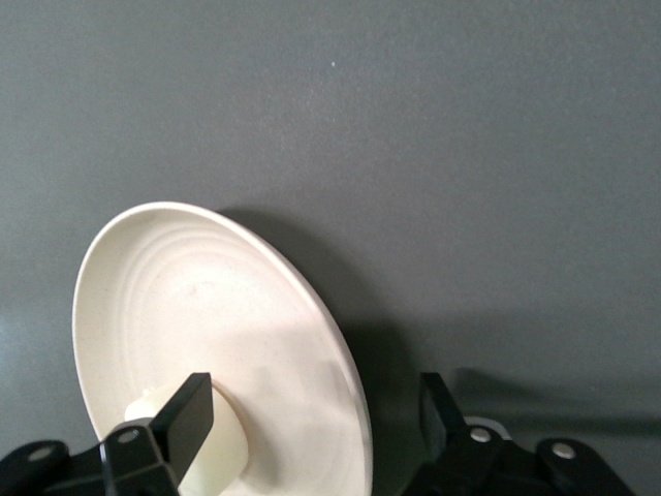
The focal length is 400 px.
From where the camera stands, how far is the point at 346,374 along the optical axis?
15.5 cm

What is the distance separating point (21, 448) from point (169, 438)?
0.04 m

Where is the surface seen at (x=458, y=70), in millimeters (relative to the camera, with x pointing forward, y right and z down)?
(136, 43, -61)

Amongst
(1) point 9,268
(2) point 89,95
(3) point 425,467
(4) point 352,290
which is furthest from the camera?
(1) point 9,268

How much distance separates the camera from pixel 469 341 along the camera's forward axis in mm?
151

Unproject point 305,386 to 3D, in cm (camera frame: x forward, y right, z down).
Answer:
(17.8, -1.2, 6.1)

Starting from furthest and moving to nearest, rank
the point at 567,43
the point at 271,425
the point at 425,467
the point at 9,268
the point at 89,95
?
the point at 9,268
the point at 89,95
the point at 271,425
the point at 567,43
the point at 425,467

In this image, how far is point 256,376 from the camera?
7.61 inches

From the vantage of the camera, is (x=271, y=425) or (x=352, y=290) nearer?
(x=352, y=290)

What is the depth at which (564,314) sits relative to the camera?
134 millimetres

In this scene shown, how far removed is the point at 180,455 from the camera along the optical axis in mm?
125

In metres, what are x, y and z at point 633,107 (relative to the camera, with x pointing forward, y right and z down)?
(0.116, 0.088, -0.041)

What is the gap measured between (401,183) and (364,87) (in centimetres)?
4.0

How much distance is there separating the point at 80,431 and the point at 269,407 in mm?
208

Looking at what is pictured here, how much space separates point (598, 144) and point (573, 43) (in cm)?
3.1

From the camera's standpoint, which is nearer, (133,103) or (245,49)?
(245,49)

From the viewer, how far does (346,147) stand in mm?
160

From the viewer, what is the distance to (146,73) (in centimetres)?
20.6

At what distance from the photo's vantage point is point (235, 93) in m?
0.18

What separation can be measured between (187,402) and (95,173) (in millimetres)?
174

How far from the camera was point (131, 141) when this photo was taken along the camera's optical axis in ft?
0.72

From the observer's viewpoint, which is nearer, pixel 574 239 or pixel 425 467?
pixel 425 467

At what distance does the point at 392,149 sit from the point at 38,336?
1.039 ft
